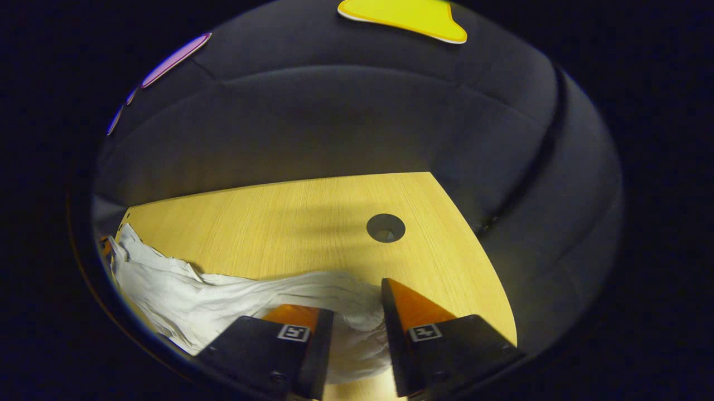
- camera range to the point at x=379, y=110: 8.6 inches
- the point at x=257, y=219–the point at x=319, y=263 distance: 6.2 inches
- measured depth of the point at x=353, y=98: 7.7 inches
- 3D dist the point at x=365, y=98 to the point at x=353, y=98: 0.6 inches
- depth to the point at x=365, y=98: 7.8 inches
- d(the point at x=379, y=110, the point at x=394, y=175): 7.2 inches
